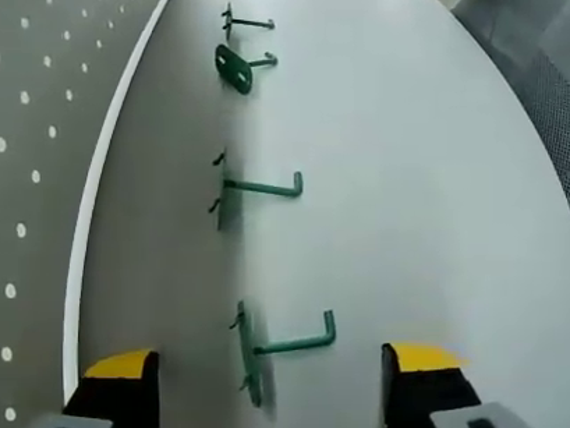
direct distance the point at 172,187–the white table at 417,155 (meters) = 0.146
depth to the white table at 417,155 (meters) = 0.168
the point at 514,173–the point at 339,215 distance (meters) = 0.150
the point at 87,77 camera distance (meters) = 0.132
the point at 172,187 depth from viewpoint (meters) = 0.151
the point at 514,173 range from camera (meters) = 0.170
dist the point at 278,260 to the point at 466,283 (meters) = 0.104
